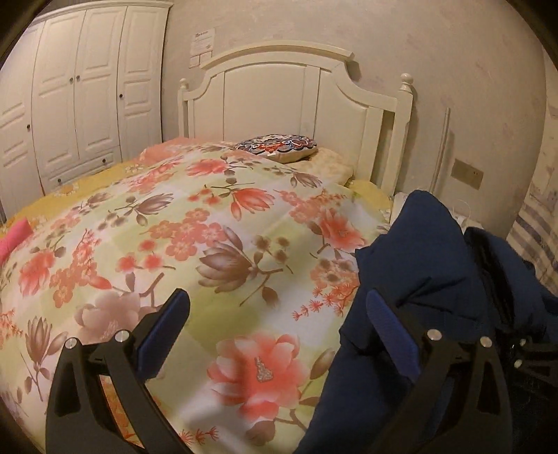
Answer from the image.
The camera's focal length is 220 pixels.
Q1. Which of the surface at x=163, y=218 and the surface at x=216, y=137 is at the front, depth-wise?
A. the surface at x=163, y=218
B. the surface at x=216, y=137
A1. A. the surface at x=163, y=218

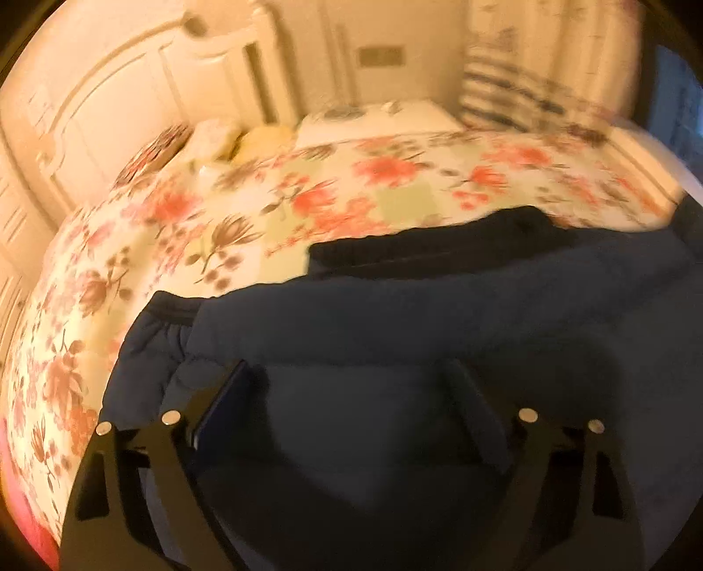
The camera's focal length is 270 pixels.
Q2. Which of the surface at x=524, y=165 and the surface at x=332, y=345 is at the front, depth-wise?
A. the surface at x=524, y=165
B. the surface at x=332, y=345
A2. B. the surface at x=332, y=345

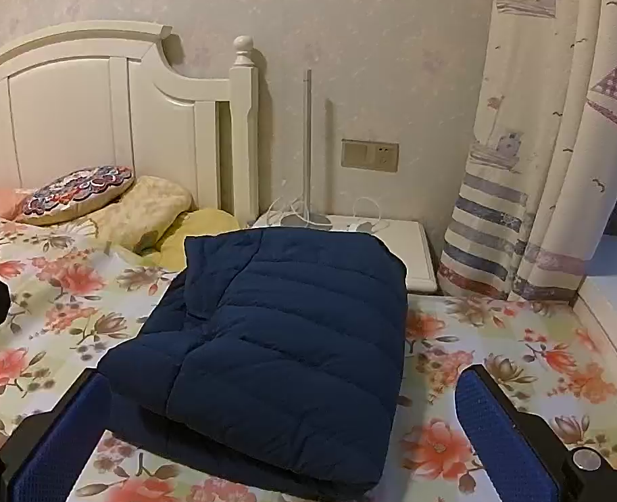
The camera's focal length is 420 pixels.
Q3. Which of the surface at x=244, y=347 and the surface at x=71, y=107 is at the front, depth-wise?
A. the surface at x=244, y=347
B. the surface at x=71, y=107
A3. A. the surface at x=244, y=347

